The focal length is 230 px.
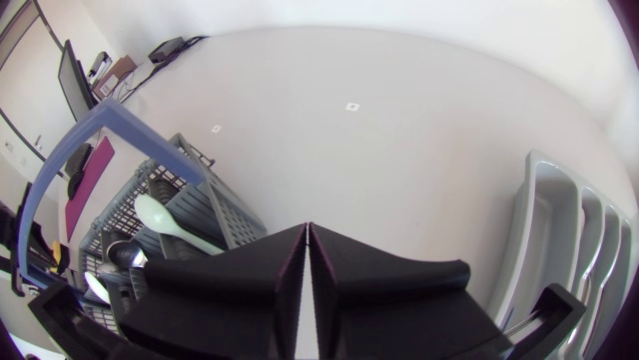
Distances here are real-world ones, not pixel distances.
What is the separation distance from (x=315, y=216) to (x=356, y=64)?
0.286m

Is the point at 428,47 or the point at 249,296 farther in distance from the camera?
the point at 428,47

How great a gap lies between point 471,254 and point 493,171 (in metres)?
0.108

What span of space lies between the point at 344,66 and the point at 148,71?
99.3cm

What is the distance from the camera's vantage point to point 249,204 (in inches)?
10.76

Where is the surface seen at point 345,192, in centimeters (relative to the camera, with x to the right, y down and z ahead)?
(3.9, 2.7, 25.0)

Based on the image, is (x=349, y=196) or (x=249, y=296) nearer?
(x=249, y=296)

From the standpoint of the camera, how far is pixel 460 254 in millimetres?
179

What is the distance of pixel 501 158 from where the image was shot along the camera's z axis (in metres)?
0.214

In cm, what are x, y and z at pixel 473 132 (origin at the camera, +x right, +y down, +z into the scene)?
(21.9, -4.8, 24.5)

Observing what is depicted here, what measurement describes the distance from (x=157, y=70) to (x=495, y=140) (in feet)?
3.612

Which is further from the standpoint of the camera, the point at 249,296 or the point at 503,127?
the point at 503,127

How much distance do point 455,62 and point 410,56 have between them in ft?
0.295

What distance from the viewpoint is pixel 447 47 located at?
35.7 centimetres

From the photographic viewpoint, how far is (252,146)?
32.6 centimetres

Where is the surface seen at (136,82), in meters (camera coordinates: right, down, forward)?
(-0.840, -0.415, 0.799)

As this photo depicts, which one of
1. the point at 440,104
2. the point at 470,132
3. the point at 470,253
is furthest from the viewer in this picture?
the point at 440,104

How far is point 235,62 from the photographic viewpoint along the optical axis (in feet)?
1.675

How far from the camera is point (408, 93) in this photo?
1.011 ft

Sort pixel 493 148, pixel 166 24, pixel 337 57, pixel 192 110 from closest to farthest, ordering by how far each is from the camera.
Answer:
1. pixel 493 148
2. pixel 337 57
3. pixel 192 110
4. pixel 166 24

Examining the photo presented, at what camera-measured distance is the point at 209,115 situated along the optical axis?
16.04 inches

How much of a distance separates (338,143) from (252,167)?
0.121 m

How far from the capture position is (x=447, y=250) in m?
0.186
